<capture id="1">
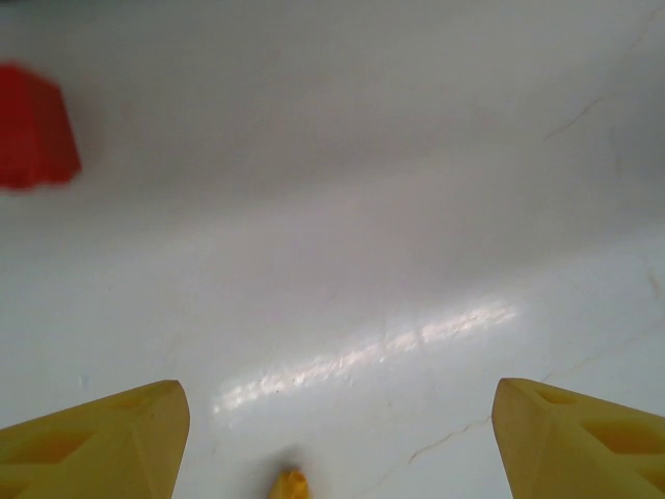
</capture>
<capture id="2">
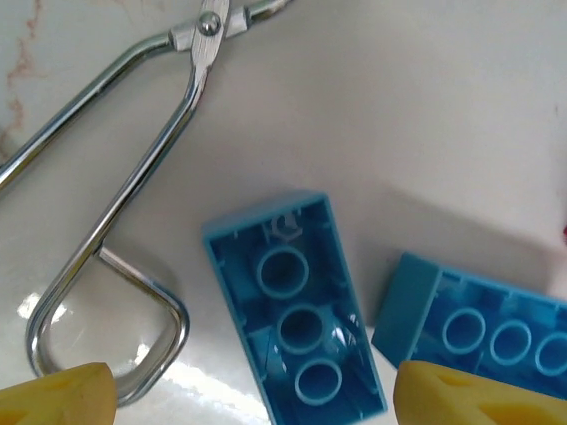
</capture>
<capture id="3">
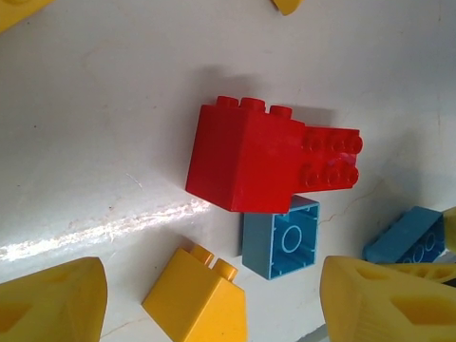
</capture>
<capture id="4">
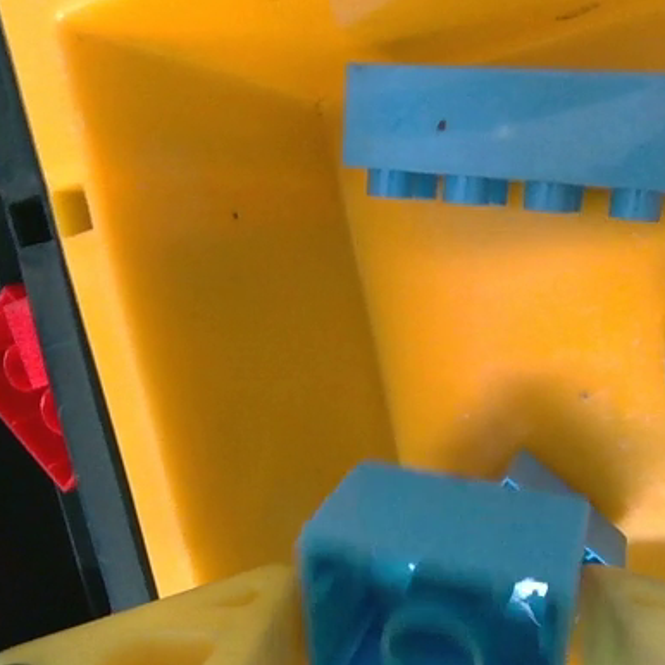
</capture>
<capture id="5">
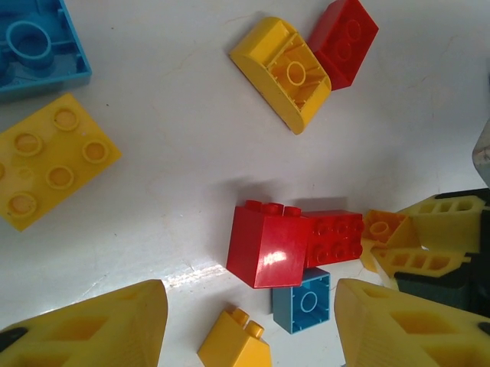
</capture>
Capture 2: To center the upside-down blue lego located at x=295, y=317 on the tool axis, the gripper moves 11 mm to the right and 8 mm up.
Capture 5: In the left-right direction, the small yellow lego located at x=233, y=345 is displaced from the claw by 8 mm to the left.
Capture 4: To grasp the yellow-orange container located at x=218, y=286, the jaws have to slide left.
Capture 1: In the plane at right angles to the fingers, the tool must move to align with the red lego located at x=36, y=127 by 116 mm to the left and 47 mm up.
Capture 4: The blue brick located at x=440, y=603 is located 13 mm from the end effector's fingertips.
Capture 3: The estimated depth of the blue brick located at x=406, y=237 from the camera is 244 mm.
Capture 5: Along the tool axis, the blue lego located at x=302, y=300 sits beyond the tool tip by 65 mm.
